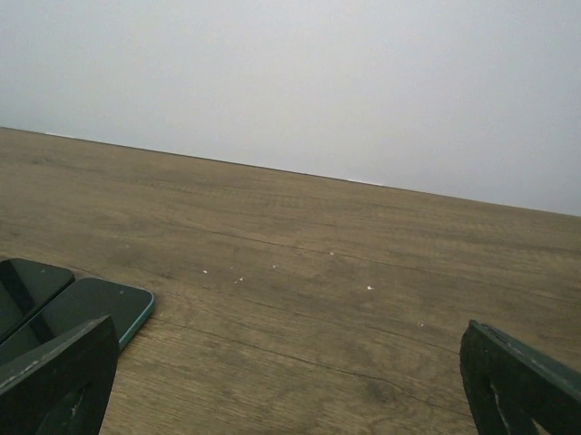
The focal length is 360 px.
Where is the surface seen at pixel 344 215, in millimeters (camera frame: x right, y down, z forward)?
(63, -2, 402)

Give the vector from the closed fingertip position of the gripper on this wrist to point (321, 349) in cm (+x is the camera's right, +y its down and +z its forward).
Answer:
(2.1, 5.7, 14.9)

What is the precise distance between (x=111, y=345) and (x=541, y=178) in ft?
1.729

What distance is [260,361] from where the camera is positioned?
0.233 m

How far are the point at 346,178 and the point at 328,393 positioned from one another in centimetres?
35.6

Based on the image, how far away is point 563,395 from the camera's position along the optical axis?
0.060m

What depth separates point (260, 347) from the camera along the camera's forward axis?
243 millimetres

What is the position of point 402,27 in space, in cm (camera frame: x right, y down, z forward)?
(13.3, -22.3, 41.1)

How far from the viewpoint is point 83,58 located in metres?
0.537

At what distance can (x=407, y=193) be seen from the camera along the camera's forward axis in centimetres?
45.5

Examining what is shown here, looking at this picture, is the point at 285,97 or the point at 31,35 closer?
the point at 285,97

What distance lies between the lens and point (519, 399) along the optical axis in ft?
0.226

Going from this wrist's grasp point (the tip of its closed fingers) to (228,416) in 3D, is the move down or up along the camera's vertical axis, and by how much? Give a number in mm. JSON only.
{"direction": "down", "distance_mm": 80}

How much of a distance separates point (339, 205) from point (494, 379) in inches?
13.71

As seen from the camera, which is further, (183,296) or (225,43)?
(225,43)

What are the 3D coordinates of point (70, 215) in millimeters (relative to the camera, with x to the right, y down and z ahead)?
(-233, -2, 375)

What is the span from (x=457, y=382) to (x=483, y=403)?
169 millimetres

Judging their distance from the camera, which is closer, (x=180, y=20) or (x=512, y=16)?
(x=512, y=16)

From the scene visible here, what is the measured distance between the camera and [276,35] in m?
0.450

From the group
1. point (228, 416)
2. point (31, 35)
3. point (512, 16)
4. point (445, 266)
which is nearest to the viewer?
point (228, 416)

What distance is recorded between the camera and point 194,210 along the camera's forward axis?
39.5 cm

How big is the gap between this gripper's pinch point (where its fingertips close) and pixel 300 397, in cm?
13.9

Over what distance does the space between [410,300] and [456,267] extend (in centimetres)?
7.2

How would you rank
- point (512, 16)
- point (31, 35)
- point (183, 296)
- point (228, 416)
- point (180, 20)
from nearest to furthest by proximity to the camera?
point (228, 416), point (183, 296), point (512, 16), point (180, 20), point (31, 35)

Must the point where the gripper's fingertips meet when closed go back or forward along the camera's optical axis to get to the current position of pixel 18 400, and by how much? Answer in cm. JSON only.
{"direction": "back", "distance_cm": 3.4}

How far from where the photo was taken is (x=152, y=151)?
21.08 inches
